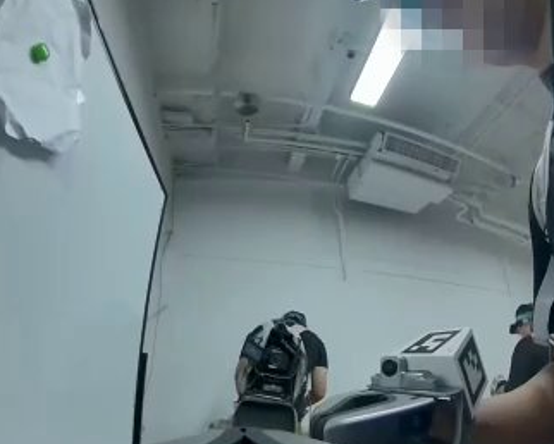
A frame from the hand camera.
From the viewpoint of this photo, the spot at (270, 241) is two hundred fifty-four centimetres away.
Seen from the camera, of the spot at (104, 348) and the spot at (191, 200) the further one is the spot at (191, 200).
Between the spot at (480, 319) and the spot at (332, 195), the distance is two hundred thirty centimetres.
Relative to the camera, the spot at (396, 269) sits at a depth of two hundred sixty-six centimetres.
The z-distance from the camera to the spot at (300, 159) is two hundred seventy-eight centimetres.
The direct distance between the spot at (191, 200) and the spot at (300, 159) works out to one hundred eighteen centimetres.
